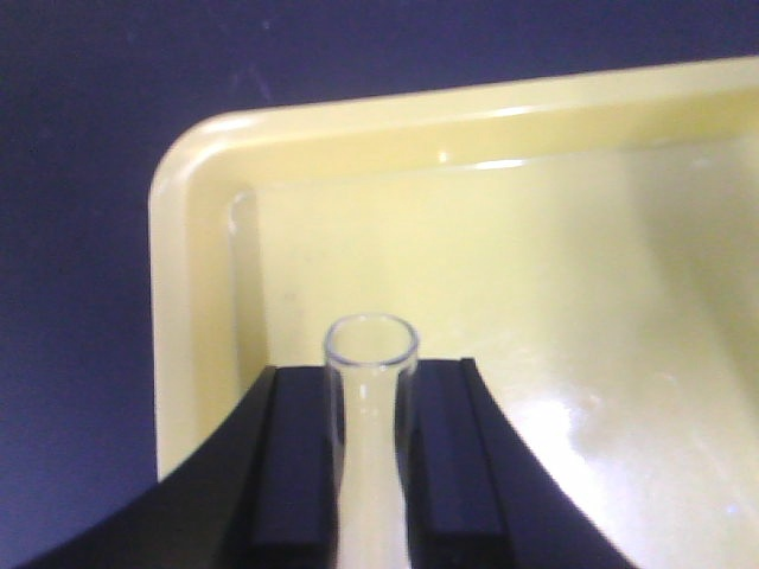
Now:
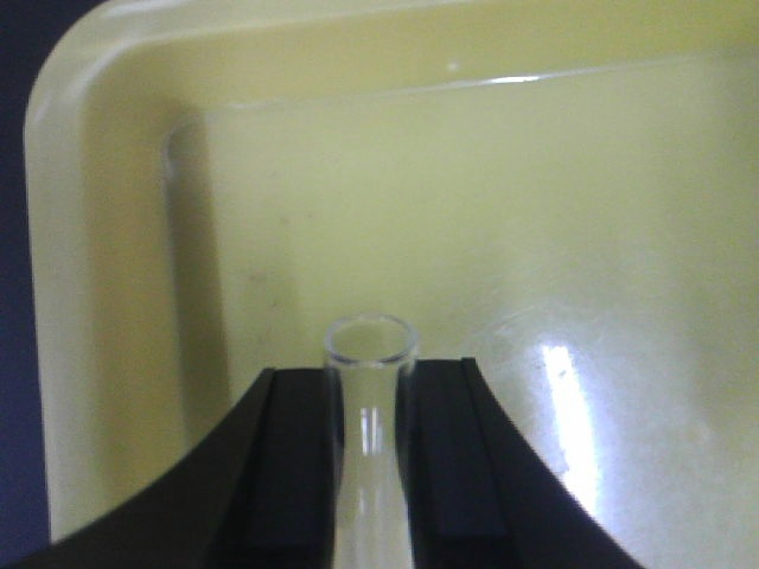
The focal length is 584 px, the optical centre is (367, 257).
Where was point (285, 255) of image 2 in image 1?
[308, 284]
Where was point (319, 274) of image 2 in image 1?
[332, 296]
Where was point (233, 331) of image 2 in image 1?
[272, 335]
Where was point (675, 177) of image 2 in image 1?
[571, 231]
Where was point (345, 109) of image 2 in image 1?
[350, 187]
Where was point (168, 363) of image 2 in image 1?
[231, 354]
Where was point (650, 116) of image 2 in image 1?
[553, 191]
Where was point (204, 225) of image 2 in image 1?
[254, 264]
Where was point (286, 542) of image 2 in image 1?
on the gripper
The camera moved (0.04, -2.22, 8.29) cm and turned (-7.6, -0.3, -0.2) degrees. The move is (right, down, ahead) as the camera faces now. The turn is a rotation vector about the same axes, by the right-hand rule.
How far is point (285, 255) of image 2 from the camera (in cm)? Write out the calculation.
In image 1: (308, 284)
Lens distortion: small
Corrected for the turn = (308, 284) rotated by (7.6, 0.3, 0.2) degrees = (311, 206)
Shift in y = 206 - 255 = -49 px
Pixels from centre = 206 - 257 = -51 px
Depth = (focal length * move down - pixels from centre * move ahead) / shift = (584 * (-2.22) - (-51) * 8.29) / (-49) = (-1296.48 - (-422.79)) / (-49) = -873.69 / (-49) = 17.8 cm
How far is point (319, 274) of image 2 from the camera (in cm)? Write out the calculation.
In image 1: (332, 296)
Lens distortion: small
Corrected for the turn = (332, 296) rotated by (7.6, 0.3, 0.2) degrees = (335, 218)
Shift in y = 218 - 274 = -56 px
Pixels from centre = 218 - 257 = -39 px
Depth = (focal length * move down - pixels from centre * move ahead) / shift = (584 * (-2.22) - (-39) * 8.29) / (-56) = (-1296.48 - (-323.31)) / (-56) = -973.17 / (-56) = 17.4 cm
